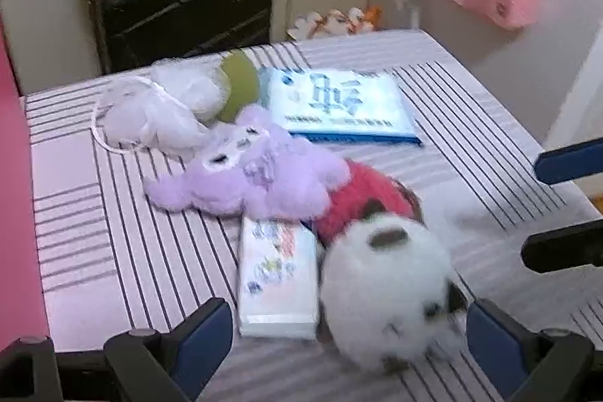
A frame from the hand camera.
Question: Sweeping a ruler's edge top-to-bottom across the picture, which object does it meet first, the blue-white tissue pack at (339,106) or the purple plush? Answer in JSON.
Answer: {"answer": "the blue-white tissue pack"}

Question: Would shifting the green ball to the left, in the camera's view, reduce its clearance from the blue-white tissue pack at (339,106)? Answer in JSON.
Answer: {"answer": "no"}

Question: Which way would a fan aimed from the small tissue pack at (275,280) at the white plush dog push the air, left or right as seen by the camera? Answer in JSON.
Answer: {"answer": "right"}

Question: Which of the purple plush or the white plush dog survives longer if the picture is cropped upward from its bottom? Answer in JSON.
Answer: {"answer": "the purple plush"}

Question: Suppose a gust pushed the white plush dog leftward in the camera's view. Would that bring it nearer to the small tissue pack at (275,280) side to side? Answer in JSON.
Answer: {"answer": "yes"}

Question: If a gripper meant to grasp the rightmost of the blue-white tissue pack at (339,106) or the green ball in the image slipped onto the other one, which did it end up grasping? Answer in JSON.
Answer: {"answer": "the green ball"}

